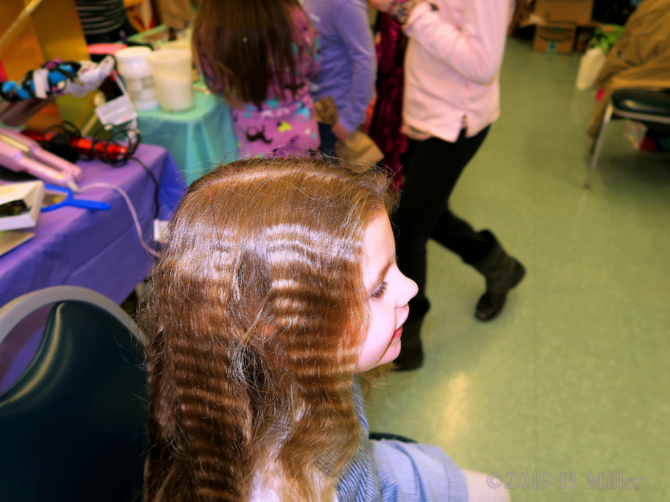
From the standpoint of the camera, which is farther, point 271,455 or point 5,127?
point 5,127

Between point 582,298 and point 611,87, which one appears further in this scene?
point 611,87

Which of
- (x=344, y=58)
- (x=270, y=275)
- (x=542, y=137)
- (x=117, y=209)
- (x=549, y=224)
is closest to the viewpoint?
(x=270, y=275)

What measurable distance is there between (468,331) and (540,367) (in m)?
0.27

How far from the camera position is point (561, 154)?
2802mm

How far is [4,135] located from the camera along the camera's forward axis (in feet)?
4.32

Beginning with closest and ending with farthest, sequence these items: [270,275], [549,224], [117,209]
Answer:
[270,275] < [117,209] < [549,224]

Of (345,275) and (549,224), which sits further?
(549,224)

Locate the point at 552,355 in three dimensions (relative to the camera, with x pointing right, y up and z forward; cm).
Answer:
(74, -35, 166)

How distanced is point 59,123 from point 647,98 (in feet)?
7.87

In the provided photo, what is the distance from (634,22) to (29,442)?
3026 mm

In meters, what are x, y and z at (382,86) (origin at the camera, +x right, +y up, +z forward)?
(0.19, 0.65, 1.95)

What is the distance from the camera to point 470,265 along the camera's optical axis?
1824 mm

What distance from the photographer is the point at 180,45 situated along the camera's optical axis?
6.25 ft

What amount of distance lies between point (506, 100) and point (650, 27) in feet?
3.60

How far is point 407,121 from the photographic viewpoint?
1.31m

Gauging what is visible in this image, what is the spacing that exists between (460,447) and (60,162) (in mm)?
1331

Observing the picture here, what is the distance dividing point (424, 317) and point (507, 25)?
95 centimetres

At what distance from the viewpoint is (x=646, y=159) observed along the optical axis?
2730 mm

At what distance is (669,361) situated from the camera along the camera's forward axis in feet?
5.27

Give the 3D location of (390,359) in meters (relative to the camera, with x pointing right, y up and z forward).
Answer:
(0.07, -0.15, 0.67)

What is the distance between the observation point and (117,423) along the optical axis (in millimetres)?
744

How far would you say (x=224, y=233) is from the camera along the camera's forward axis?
21.2 inches
